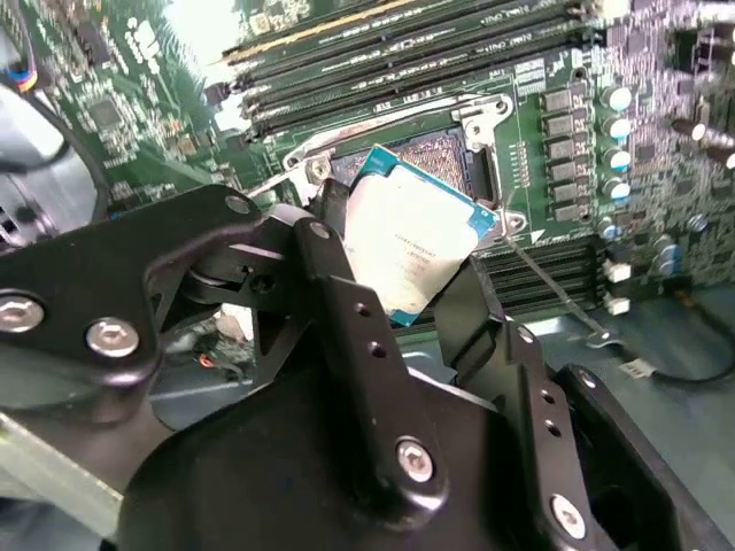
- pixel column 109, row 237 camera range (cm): 8.0
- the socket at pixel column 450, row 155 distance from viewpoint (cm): 20.2
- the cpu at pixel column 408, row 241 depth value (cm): 15.0
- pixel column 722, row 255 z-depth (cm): 22.3
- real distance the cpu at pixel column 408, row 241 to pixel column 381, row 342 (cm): 7.1
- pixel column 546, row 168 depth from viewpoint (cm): 20.5
